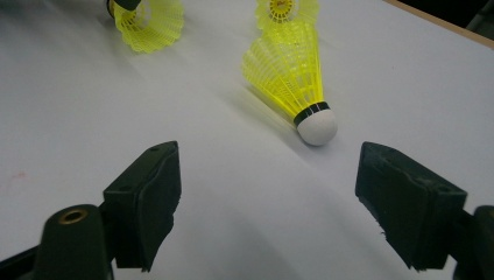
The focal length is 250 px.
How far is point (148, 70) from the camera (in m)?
0.22
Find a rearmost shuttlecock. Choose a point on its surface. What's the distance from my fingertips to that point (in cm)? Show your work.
Where the fingertips would meet: at (266, 154), depth ~ 11.2 cm
Rearmost shuttlecock: at (276, 12), depth ~ 26.1 cm
Ahead = object depth - fingertip depth = 26.1 - 11.2 = 14.9 cm
Right of the fingertips ~ 2.2 cm
Down from the fingertips ~ -13.8 cm
Total distance = sqrt(ahead**2 + right**2 + down**2) = sqrt(14.9**2 + 2.2**2 + (-13.8)**2) = 20.4 cm
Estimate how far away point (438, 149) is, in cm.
19.6
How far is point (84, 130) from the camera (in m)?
0.17
